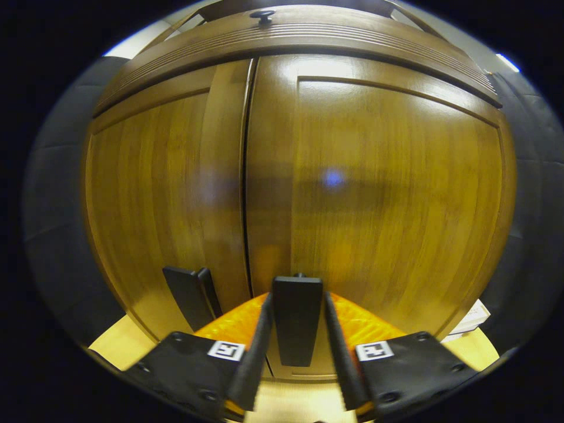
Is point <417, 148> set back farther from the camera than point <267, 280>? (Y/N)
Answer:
N
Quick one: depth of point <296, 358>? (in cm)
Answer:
12.4
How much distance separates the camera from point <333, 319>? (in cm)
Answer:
9.0
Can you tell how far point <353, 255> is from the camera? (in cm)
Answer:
12.6
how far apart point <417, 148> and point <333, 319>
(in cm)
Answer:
14.2
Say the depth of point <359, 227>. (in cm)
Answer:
12.1
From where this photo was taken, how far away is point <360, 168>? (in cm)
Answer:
11.3
